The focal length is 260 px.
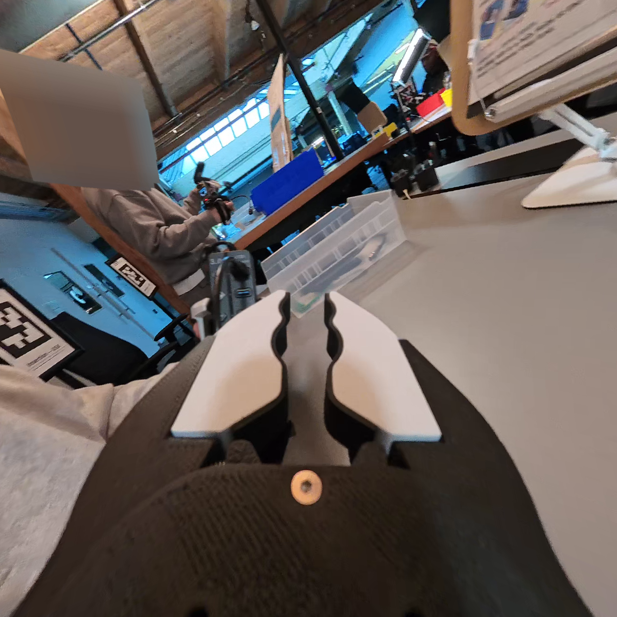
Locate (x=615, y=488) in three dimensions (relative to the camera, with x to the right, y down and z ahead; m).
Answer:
(0.158, 0.092, 0.133)

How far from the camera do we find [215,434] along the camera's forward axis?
0.064 meters

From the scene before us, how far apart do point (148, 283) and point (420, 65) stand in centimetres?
365.0

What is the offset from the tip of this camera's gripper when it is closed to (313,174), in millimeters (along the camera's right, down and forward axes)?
(19, -488, 814)

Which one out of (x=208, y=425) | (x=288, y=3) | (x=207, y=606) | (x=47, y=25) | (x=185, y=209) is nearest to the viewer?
(x=207, y=606)

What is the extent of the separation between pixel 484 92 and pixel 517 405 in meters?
0.360

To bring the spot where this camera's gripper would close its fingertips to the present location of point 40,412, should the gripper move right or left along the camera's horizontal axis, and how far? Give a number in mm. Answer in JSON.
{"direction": "left", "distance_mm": 315}

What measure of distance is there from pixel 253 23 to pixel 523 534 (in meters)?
6.384

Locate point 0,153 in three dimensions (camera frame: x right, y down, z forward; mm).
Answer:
(-4109, -2073, 3453)

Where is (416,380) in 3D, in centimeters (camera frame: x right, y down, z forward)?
(3.3, 2.2, 7.9)

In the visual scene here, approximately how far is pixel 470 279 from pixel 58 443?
505 millimetres

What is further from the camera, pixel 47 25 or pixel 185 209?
pixel 47 25

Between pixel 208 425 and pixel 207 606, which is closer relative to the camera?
pixel 207 606

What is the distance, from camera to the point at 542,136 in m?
0.521

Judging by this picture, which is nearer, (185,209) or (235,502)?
(235,502)

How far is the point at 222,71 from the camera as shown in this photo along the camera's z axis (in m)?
4.798

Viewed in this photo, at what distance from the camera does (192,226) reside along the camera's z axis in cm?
102.5

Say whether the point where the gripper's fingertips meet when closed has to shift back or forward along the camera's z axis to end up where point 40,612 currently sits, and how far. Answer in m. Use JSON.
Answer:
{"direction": "back", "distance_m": 0.106}

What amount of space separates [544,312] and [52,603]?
316mm

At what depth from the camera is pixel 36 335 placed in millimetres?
777

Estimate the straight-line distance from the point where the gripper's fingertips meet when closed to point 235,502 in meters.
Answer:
0.107

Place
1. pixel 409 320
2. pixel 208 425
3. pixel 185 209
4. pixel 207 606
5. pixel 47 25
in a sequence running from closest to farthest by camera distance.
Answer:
pixel 207 606
pixel 208 425
pixel 409 320
pixel 185 209
pixel 47 25

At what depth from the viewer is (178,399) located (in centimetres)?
7.2

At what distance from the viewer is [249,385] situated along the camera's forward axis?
3.00 inches

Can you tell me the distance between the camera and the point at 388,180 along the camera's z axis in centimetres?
319.1

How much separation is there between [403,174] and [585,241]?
0.587 metres

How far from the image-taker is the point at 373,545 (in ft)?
0.142
